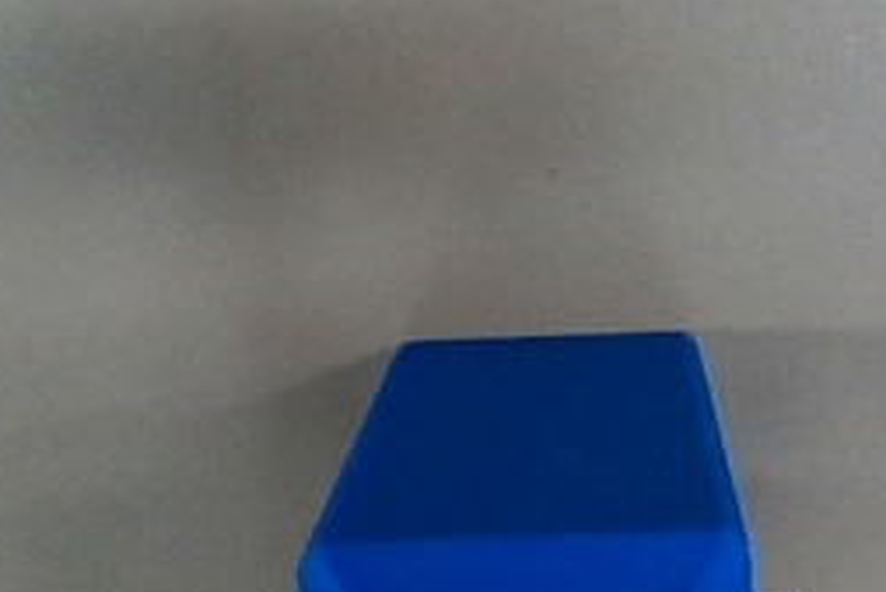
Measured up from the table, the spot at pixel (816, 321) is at 0.0 cm.
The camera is 19.5 cm above the table.
